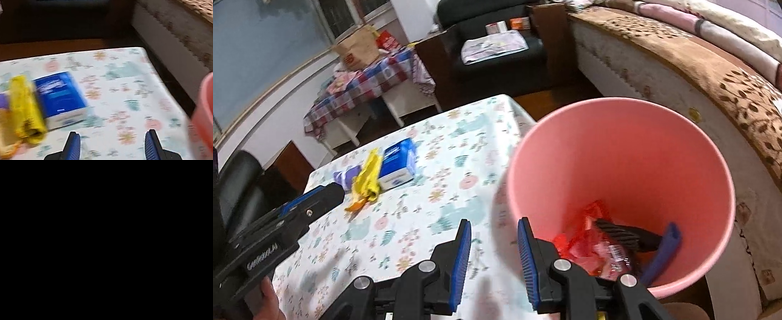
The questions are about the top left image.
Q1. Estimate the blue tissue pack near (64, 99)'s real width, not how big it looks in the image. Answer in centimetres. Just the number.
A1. 5.4

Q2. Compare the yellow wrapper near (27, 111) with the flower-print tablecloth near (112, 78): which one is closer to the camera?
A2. yellow wrapper

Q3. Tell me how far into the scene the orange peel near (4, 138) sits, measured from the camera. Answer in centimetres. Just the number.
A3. 20.9

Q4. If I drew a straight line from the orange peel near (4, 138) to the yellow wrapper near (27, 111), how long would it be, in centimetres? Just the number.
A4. 4.3

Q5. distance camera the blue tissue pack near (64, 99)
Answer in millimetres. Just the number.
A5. 244

